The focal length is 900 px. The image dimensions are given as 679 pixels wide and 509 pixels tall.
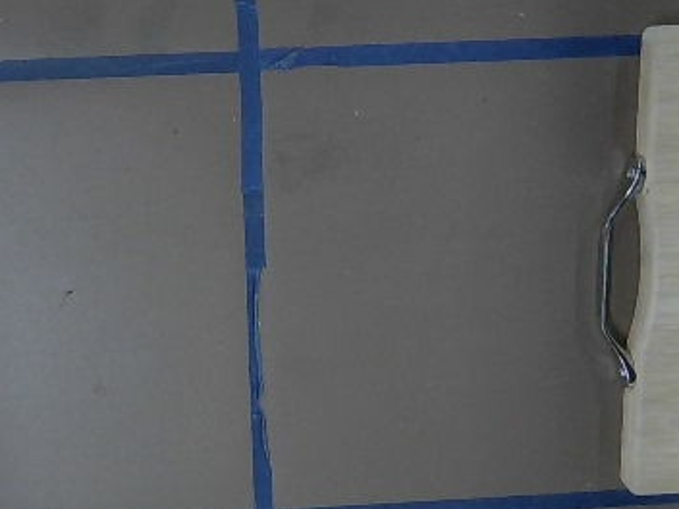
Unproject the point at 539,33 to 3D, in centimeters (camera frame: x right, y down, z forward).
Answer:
(9.5, -10.6, 43.5)

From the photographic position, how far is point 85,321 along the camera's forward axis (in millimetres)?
443

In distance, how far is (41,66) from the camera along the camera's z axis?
413 mm

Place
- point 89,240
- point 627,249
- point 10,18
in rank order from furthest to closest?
point 627,249
point 89,240
point 10,18

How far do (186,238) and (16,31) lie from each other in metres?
0.126

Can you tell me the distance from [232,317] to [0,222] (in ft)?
0.402

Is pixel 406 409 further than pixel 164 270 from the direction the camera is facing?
Yes

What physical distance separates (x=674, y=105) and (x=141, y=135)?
0.253 metres

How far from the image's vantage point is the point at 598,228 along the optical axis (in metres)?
0.460

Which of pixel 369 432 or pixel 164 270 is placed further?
pixel 369 432

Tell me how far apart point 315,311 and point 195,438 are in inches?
3.60

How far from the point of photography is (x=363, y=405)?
470 millimetres

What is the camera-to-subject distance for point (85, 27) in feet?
1.348

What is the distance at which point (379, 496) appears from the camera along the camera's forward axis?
482mm

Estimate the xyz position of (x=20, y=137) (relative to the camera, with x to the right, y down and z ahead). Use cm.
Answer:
(-15.2, -5.6, 41.9)

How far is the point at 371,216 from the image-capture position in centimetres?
44.7

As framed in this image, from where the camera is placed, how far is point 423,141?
0.441 meters

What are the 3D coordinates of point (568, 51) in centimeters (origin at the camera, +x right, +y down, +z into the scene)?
(11.0, -9.8, 43.8)

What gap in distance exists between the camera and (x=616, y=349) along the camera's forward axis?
47.0cm

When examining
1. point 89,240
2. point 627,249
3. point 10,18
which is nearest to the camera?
point 10,18

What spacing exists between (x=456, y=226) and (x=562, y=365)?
0.094 m

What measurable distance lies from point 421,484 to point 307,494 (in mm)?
61

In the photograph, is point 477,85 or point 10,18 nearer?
point 10,18
